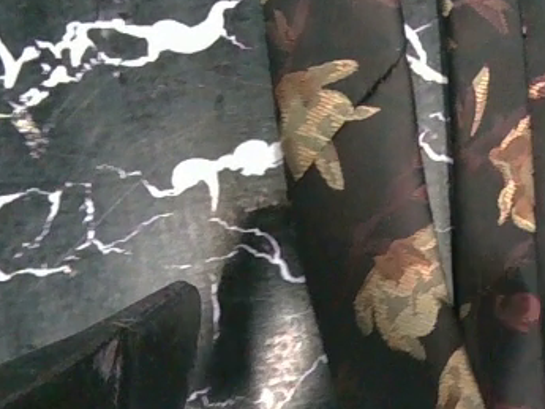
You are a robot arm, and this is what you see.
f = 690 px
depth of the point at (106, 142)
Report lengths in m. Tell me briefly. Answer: Roughly 0.177 m.
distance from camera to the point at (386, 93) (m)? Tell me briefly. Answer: 0.160 m.
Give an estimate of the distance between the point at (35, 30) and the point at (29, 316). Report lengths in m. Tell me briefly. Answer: I'd say 0.070 m.
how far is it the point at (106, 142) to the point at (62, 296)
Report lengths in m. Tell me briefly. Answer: 0.039 m or so.
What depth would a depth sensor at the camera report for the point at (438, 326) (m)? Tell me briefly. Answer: Roughly 0.156 m from the viewpoint.
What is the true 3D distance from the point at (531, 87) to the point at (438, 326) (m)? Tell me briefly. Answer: Approximately 0.060 m.
